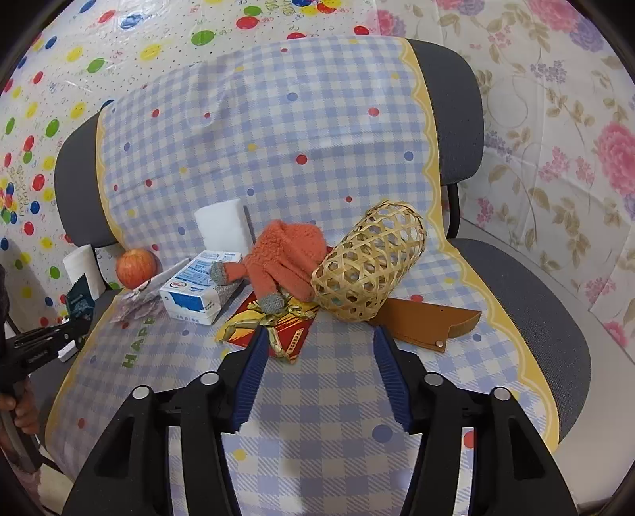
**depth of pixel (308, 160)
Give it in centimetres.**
About 32 cm.

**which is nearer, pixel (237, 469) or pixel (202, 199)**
Pixel (237, 469).

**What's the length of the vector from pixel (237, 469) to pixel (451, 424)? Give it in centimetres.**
About 16 cm.

